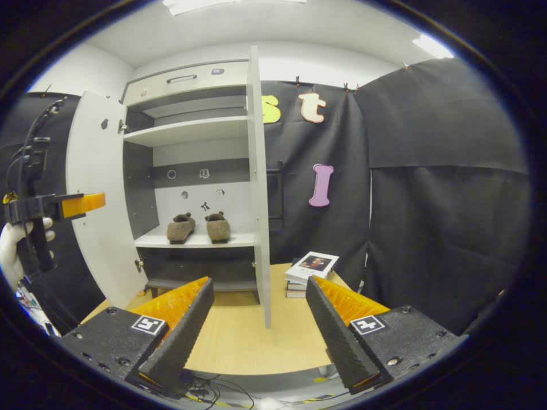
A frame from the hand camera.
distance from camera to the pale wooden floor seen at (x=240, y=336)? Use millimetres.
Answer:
459
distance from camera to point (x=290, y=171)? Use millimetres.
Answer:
1079
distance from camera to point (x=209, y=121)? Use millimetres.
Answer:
490
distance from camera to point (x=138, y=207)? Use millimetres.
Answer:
582
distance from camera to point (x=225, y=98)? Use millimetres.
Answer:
584
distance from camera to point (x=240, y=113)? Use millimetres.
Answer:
710
